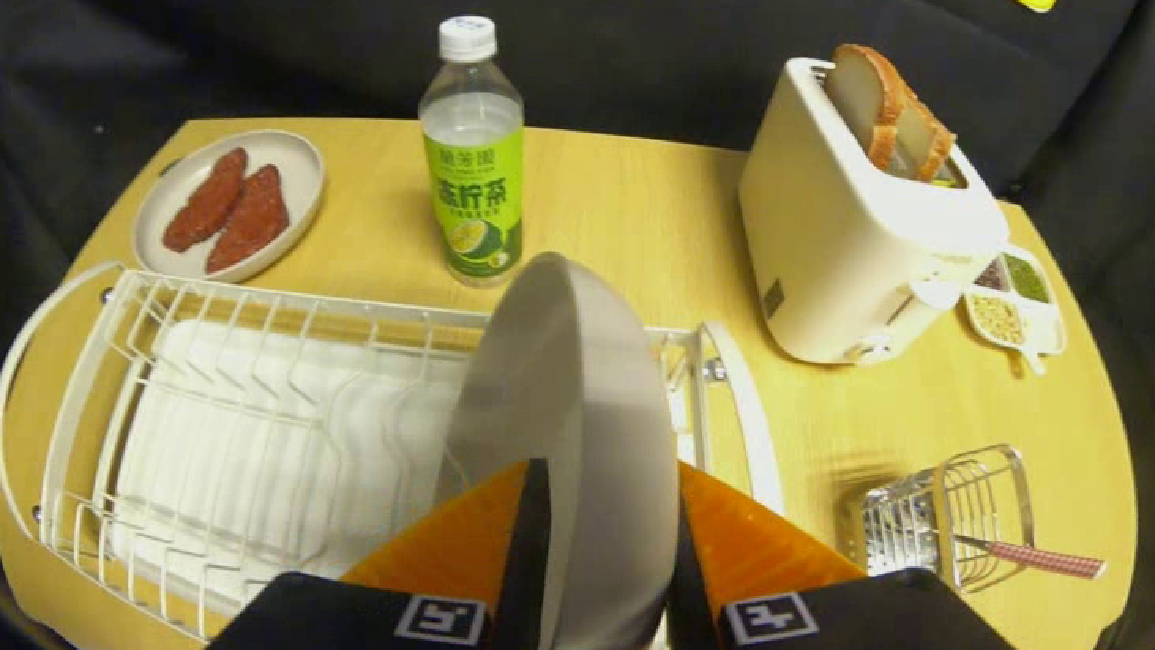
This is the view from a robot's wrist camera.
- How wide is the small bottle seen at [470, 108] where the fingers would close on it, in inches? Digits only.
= 2.2
